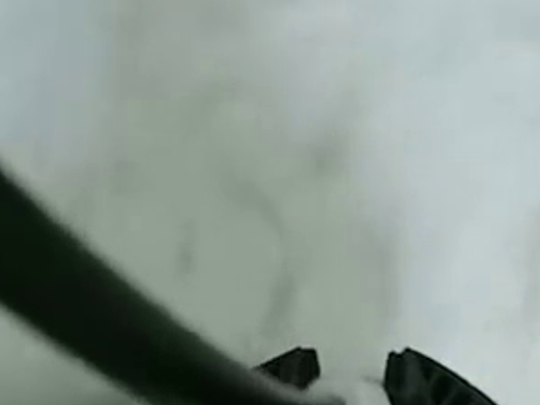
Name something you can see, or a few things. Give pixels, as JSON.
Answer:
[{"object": "thick black cable", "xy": [10, 266]}]

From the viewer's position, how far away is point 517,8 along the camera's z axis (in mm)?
156

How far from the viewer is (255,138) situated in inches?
6.32

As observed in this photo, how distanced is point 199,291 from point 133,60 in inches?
1.78

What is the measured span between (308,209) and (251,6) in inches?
1.56

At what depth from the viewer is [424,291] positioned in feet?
0.514

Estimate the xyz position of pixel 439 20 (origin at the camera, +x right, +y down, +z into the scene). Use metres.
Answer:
(0.032, -0.035, 0.158)

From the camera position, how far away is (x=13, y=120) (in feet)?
0.542

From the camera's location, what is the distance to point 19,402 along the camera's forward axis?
0.534 feet

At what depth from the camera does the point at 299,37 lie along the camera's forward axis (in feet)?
0.526

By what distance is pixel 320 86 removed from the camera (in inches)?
6.30

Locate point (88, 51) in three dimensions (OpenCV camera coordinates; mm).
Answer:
(-34, -28, 164)

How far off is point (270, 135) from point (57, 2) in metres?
0.047

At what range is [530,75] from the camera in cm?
15.6

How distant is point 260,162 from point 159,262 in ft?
0.089
